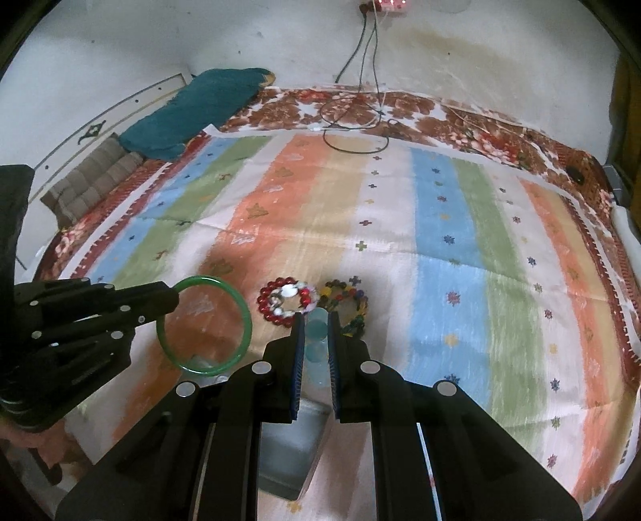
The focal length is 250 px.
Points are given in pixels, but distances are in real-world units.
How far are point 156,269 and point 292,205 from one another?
266 millimetres

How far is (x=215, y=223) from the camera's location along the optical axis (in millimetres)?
410

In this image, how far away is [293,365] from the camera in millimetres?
78

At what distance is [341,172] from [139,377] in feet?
1.678

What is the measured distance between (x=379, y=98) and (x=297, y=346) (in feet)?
3.073

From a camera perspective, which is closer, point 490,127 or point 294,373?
point 294,373

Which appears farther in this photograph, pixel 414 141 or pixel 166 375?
pixel 414 141

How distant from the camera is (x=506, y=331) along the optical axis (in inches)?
10.17

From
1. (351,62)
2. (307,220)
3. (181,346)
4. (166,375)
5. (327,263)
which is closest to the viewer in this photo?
(166,375)

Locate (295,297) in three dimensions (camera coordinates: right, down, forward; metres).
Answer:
(-0.032, 0.045, 0.318)

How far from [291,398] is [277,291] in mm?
262

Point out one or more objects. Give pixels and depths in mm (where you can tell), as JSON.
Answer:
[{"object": "open grey box", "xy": [289, 453], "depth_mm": 191}, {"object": "light blue bead bracelet", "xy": [316, 332]}]

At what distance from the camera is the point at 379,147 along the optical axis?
56.9 cm

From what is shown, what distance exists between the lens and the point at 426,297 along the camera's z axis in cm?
30.1

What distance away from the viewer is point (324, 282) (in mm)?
330

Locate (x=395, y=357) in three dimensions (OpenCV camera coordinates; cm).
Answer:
(8.5, 10.7, 25.5)

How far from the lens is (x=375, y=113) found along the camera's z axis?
699 mm

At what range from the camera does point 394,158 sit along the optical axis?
531 mm
